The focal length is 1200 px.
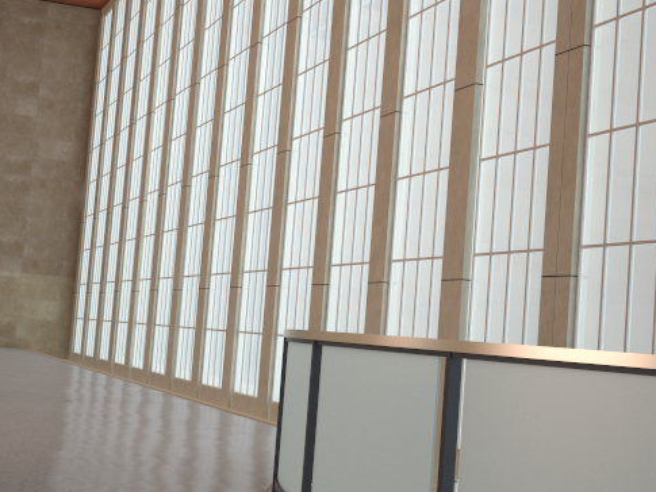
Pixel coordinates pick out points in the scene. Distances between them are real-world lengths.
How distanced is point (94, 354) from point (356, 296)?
28.7 meters

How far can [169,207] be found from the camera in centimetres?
4235

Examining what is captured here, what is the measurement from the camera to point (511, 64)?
20.7m

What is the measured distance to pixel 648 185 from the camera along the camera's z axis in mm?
16873

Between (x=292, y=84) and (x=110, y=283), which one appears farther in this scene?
(x=110, y=283)

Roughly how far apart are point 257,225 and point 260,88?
4.03 metres

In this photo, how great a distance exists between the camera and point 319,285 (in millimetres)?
27609

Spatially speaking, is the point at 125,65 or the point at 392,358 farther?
the point at 125,65

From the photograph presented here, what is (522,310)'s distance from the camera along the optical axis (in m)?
19.6

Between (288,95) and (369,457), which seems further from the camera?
(288,95)

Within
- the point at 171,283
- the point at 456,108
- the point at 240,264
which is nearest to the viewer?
the point at 456,108

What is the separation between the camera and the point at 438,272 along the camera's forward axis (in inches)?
884

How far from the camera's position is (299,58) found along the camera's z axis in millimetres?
30911

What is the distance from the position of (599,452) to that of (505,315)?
12788 millimetres

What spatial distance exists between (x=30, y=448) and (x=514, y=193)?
9.22m

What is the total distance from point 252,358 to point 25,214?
29.2 m

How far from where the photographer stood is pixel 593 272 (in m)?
17.9

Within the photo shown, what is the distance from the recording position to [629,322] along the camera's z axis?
16969mm

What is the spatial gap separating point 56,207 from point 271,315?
101ft

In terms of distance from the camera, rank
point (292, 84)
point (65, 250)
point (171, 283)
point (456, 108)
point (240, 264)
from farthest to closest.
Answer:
1. point (65, 250)
2. point (171, 283)
3. point (240, 264)
4. point (292, 84)
5. point (456, 108)

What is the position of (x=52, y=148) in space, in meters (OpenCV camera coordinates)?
(-13.72, -4.88, 58.62)

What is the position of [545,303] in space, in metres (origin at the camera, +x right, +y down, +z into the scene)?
(3.32, 0.88, 18.70)

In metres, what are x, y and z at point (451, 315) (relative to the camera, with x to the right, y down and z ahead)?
(2.17, 1.23, 21.53)
